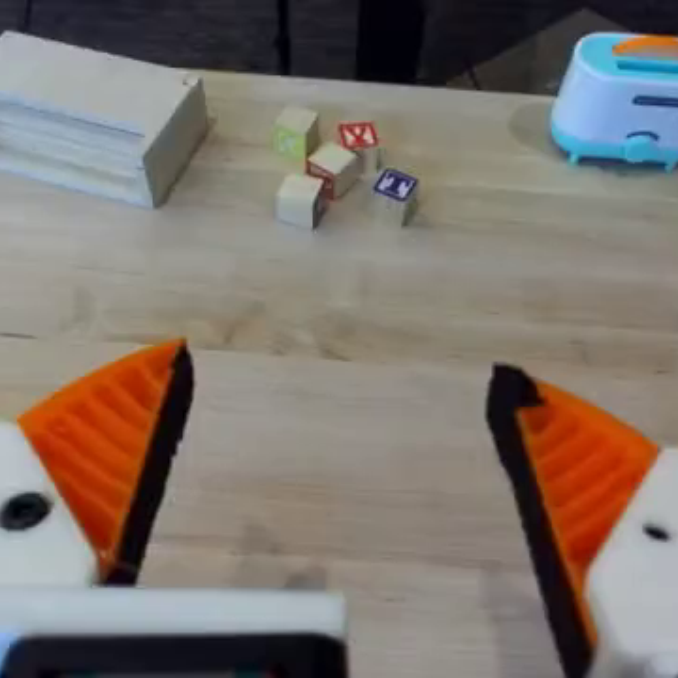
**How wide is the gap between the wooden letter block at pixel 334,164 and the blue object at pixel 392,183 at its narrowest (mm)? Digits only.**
25

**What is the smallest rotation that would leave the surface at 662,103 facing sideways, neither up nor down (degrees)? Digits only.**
3

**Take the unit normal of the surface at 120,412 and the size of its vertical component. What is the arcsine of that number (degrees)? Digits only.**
67

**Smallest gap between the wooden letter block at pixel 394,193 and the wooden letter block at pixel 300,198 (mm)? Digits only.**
38

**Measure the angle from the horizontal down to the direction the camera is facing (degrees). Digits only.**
56

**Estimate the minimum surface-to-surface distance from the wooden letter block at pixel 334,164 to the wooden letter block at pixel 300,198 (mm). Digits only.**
10

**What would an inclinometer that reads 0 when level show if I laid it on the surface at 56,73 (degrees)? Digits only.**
2

